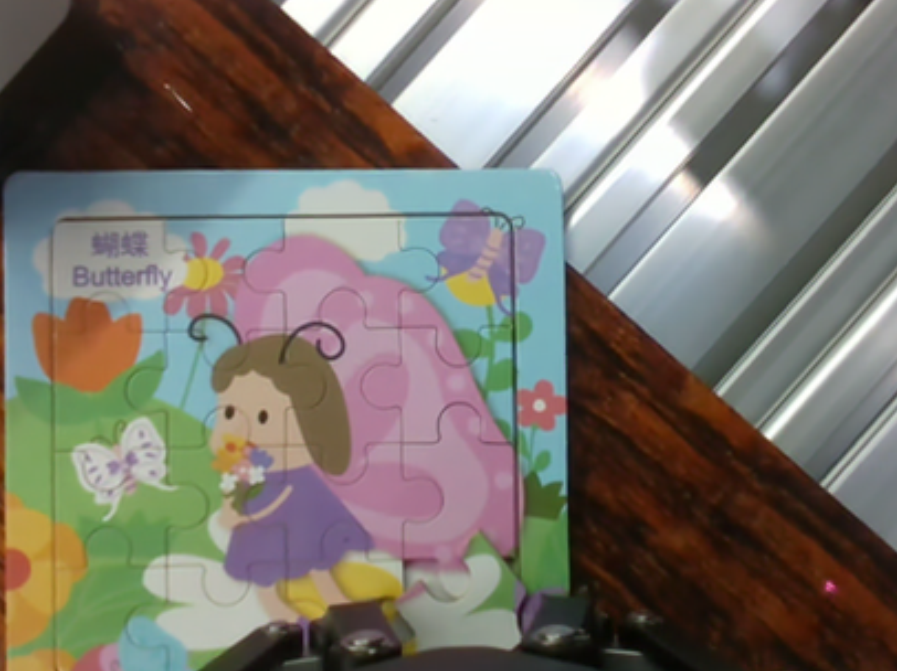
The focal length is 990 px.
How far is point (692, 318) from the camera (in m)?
0.275
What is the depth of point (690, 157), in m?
0.276
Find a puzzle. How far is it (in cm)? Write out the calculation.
Position in the image: (288, 327)
Endpoints: (7, 453), (564, 445)
Apparent span = √((564 − 7)² + (453 − 445)²) = 557 px
Actual span ≈ 14.7 cm
Depth = focal length × actual span / apparent span = 990 × 14.7 / 557 = 26.1 cm
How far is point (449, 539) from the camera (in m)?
0.265
